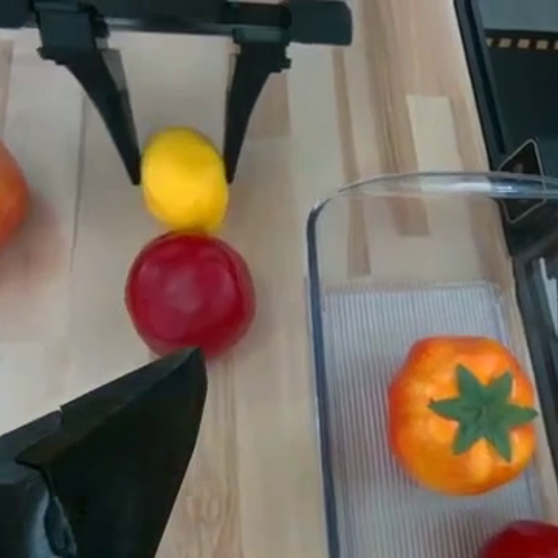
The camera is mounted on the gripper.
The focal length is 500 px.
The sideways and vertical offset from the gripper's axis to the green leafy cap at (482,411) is 2.2 inches right and 3.1 inches down.
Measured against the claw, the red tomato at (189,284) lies left.
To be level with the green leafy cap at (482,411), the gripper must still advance 4.0 inches.
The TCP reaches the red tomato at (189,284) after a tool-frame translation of 3.2 inches left, 1.0 inches down and 4.9 inches forward.
